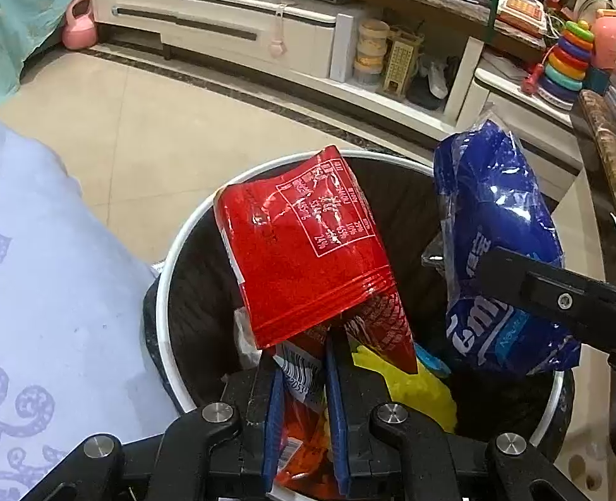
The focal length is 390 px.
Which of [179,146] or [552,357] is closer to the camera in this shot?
[552,357]

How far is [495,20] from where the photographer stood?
77.3 centimetres

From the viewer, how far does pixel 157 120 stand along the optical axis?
108.3cm

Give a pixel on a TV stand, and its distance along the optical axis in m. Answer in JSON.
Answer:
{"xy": [257, 14], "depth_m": 1.010}

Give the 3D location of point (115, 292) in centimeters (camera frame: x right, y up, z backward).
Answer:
(-9.8, -2.2, -18.1)

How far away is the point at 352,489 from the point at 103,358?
0.133m

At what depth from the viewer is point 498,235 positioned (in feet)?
0.358

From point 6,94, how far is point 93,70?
398 millimetres

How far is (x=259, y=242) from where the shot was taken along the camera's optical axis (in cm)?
9.7

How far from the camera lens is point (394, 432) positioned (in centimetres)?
7.2

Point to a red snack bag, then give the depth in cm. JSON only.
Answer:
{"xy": [308, 255], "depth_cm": 9.5}

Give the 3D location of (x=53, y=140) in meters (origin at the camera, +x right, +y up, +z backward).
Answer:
(-0.794, 0.340, -0.994)

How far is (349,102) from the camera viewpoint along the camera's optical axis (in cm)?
108.7

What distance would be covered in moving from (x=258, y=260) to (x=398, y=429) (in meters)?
0.052

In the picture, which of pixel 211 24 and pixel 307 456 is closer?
pixel 307 456

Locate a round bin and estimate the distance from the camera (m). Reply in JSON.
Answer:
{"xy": [187, 242], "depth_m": 0.178}

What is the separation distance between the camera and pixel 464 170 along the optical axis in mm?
117

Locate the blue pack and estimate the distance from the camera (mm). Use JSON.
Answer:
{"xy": [500, 237], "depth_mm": 109}

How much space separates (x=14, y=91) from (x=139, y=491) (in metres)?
1.715

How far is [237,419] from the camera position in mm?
78

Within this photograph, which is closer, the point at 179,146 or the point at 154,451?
the point at 154,451
